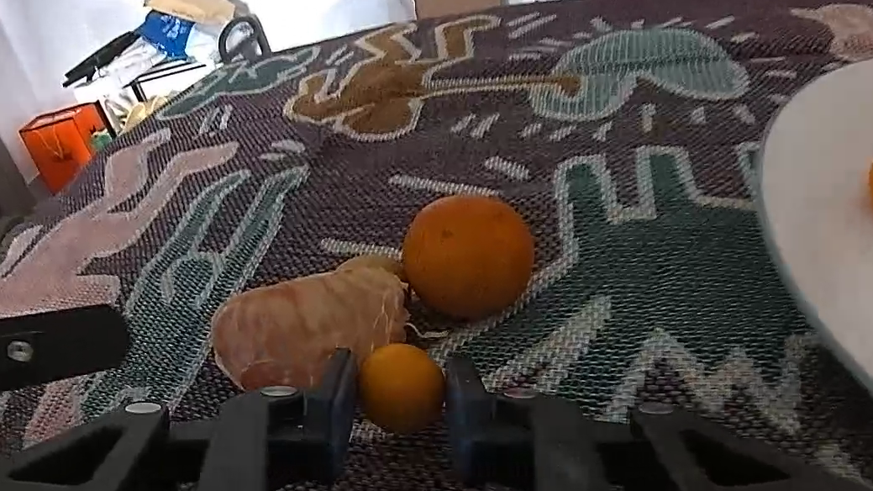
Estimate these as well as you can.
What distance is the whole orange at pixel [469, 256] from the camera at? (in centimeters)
About 19.2 centimeters.
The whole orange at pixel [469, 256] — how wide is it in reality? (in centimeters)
About 4.2 centimeters.
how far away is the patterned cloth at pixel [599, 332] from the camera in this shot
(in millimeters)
About 184 millimeters.
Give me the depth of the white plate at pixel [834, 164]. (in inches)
About 7.0 inches.
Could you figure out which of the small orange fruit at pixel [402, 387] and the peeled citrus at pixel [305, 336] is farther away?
The peeled citrus.
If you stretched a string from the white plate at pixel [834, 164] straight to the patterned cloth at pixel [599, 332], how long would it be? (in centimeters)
About 10.2 centimeters.
